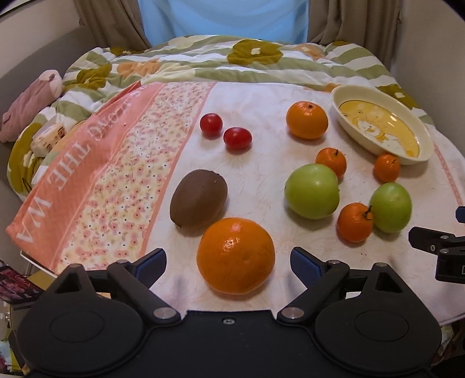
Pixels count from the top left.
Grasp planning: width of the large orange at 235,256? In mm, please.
59mm

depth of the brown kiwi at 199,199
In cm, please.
19.6cm

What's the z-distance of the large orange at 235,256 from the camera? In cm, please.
14.5cm

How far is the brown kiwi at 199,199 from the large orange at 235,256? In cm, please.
7.2cm

